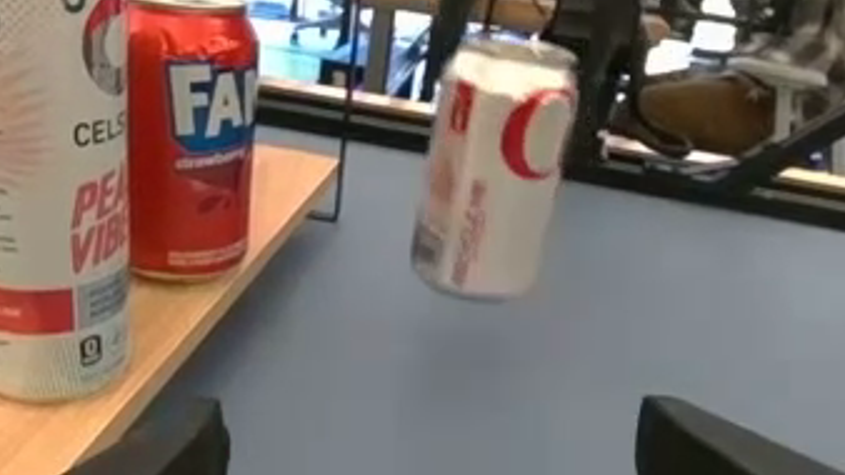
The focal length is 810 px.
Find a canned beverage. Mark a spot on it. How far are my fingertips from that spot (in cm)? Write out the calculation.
Where the fingertips would meet: pixel (432, 444), depth ≈ 11.0 cm
Canned beverage: pixel (508, 88), depth ≈ 35.2 cm
Forward = object depth - fingertip depth = 35.2 - 11.0 = 24.2 cm
Right of the fingertips ≈ 5.6 cm
Down from the fingertips ≈ -11.2 cm
Distance = sqrt(forward^2 + right^2 + down^2) = sqrt(24.2^2 + 5.6^2 + (-11.2)^2) = 27.2 cm
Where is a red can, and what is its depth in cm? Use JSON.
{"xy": [191, 38], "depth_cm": 31.9}
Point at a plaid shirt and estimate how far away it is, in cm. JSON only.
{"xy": [831, 11], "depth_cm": 192.0}
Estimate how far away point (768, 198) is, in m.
0.759
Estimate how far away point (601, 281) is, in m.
0.579
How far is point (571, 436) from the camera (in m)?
0.401
